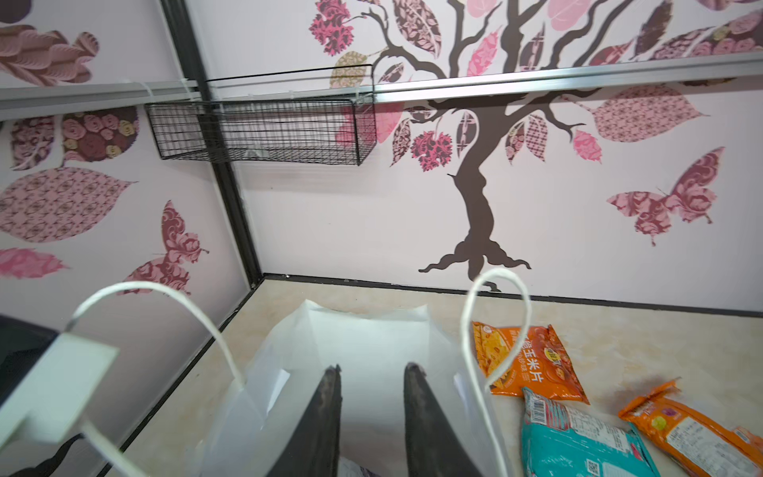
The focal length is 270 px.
Right now, the green packet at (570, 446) is sixteen inches from the gripper tips.
